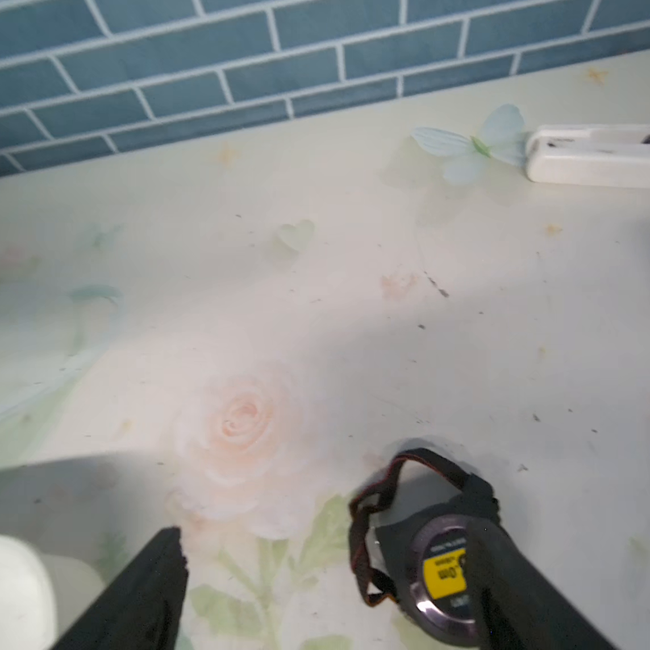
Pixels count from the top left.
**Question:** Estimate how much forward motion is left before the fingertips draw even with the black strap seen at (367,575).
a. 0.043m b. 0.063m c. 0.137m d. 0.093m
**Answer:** b. 0.063m

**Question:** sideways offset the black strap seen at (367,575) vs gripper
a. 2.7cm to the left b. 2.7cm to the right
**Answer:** b. 2.7cm to the right

